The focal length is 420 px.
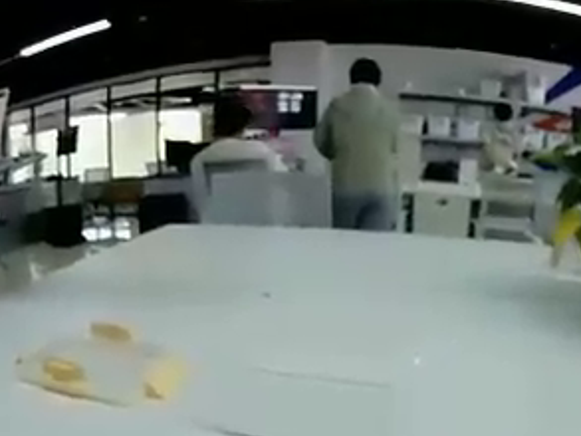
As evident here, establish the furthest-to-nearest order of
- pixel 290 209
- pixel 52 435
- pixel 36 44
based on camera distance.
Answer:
1. pixel 36 44
2. pixel 290 209
3. pixel 52 435

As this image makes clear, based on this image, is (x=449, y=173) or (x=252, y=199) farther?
(x=449, y=173)

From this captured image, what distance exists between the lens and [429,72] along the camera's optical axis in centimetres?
546.1

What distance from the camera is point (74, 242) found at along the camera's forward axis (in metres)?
4.972

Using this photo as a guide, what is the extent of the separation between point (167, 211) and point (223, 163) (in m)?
2.884

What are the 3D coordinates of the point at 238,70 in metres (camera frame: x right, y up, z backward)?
(-0.730, 2.185, -5.869)

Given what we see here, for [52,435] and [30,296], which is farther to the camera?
[30,296]

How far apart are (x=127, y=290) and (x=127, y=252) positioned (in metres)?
0.313

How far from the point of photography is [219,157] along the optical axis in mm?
2546

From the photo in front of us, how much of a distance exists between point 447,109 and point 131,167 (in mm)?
4531

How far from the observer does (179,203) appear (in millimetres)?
5324

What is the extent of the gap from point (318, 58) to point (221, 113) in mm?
3603

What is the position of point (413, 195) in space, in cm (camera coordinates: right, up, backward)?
(91.8, 18.8, -306.7)

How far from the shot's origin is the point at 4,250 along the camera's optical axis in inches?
179.68

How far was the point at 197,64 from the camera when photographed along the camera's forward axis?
565.6cm

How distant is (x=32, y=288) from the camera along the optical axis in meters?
0.707

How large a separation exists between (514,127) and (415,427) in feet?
18.919

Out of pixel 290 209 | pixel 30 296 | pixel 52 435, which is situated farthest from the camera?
pixel 290 209

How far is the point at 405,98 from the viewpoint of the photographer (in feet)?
18.122

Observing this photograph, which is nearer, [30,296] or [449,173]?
[30,296]

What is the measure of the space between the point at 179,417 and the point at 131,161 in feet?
19.679

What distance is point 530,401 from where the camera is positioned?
1.125 ft

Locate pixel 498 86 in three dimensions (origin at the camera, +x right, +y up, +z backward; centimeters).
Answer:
(298.2, 202.0, -538.3)
